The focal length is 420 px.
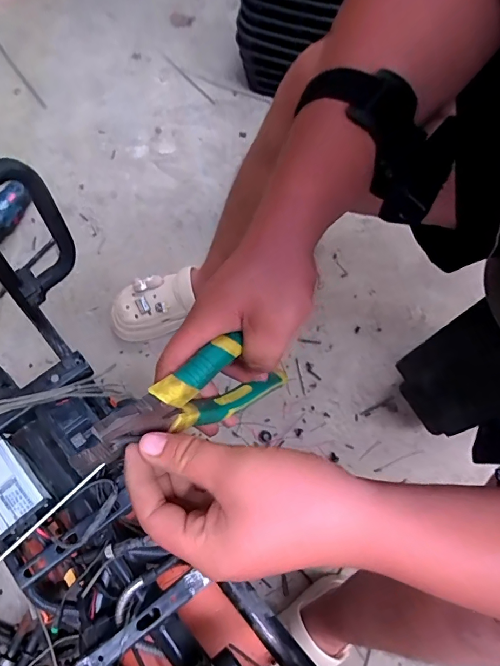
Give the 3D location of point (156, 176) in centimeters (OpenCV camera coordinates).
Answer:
(-23.9, -35.4, 108.1)

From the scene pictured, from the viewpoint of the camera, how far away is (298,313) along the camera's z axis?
0.279 metres

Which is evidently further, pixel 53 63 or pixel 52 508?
pixel 53 63

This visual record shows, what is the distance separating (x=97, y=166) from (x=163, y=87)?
30.2cm

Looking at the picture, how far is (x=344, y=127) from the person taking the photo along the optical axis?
12.80 inches

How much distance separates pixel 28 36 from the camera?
1.298 meters

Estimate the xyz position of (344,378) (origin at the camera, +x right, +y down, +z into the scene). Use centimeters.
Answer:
(18.2, 10.9, 90.9)

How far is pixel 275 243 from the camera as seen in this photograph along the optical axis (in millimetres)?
294

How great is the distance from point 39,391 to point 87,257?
52.4 centimetres

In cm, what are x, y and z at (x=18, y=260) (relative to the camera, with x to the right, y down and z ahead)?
(-52.5, -15.4, 92.1)

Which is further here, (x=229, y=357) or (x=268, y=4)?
(x=268, y=4)

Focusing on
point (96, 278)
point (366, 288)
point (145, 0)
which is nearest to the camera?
point (96, 278)

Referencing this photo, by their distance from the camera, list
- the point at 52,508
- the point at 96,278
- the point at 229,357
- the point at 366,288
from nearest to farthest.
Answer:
the point at 229,357, the point at 52,508, the point at 96,278, the point at 366,288

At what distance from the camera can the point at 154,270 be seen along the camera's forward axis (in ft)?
3.178

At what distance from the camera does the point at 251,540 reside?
0.644 ft

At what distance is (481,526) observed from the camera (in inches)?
8.58

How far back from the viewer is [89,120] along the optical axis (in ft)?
3.816

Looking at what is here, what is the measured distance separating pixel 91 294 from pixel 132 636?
0.702 meters

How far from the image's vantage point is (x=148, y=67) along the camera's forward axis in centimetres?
125.7

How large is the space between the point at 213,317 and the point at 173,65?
120.5 cm

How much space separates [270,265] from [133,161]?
0.938 meters

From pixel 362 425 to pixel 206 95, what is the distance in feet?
3.006
